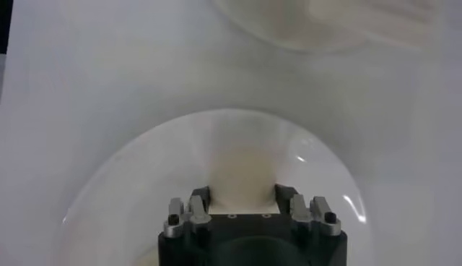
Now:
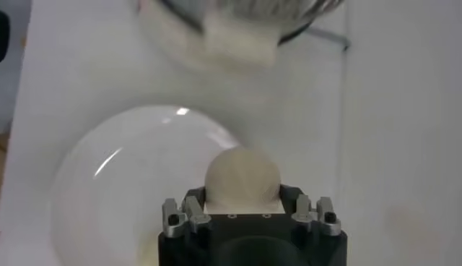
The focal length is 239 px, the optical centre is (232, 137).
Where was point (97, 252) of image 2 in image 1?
out of view
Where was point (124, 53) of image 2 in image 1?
[164, 28]
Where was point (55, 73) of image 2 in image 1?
[57, 63]
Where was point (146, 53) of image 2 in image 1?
[199, 27]
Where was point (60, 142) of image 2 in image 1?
[67, 176]
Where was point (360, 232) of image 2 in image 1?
out of view
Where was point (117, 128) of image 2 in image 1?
[152, 154]
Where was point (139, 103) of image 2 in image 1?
[188, 110]
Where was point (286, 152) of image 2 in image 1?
[414, 185]
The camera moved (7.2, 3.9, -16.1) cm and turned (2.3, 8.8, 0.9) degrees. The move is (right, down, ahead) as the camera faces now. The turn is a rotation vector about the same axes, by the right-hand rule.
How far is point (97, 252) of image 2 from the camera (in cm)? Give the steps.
Same point in image 1: out of view, so can't triangulate
Estimated depth ~ 35.5 cm
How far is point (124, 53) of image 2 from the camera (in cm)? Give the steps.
Same point in image 1: (164, 28)
Lens distortion: small
Without the rotation = (164, 28) rotated by (-2.3, -8.8, -0.9) degrees = (122, 35)
Shift in y = 35 - 53 = -18 px
Pixels from centre = 35 - 137 = -102 px
Depth = (focal length * move down - pixels from centre * move ahead) / shift = (239 * 3.9 - (-102) * (-16.1)) / (-18) = (932.1 - 1642.2) / (-18) = -710.1 / (-18) = 39.5 cm
